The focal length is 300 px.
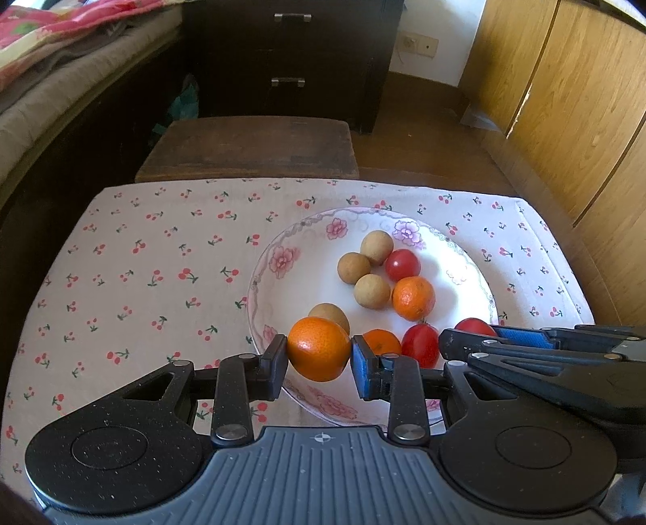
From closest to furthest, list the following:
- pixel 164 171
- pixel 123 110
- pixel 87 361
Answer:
pixel 87 361, pixel 164 171, pixel 123 110

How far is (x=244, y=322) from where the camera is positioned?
0.716ft

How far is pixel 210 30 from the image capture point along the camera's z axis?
55.1 cm

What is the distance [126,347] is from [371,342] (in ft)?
0.59

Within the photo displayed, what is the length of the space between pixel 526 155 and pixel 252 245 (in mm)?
914

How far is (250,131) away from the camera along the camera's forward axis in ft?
1.24

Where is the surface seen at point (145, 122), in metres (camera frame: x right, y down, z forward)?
(-0.348, -0.297, 0.470)

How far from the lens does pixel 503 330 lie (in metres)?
0.16

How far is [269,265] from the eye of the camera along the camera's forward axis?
21.7 cm

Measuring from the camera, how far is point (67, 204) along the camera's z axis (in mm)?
274

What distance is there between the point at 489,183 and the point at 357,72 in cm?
52.8

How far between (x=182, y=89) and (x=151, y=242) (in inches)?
23.50

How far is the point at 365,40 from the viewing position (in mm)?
622

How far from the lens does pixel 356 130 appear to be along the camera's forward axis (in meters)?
0.87

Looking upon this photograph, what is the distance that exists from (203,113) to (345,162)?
64.5cm

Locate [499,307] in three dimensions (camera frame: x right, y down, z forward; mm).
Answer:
(165, 32, 246)

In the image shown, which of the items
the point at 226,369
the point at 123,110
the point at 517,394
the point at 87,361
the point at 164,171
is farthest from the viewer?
the point at 123,110

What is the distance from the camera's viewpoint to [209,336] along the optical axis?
0.678ft

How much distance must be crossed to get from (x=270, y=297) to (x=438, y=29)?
1277mm

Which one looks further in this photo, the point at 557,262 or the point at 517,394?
the point at 557,262

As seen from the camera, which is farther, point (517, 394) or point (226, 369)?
point (226, 369)

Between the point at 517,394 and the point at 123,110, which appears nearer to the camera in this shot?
the point at 517,394

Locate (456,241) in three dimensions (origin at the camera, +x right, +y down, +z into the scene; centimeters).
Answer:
(14.0, -3.3, 29.2)
